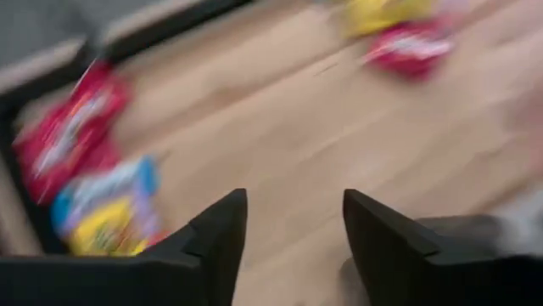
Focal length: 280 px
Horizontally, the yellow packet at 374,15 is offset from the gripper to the right.
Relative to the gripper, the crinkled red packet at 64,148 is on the left.
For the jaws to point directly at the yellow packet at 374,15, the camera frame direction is up.
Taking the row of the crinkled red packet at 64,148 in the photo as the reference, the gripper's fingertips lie below it.
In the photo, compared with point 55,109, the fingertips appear lower.
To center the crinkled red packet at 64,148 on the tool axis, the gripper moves 21cm to the left and 3cm down.
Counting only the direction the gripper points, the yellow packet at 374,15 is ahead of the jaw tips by 24cm.
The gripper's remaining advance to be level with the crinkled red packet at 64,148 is 15cm.
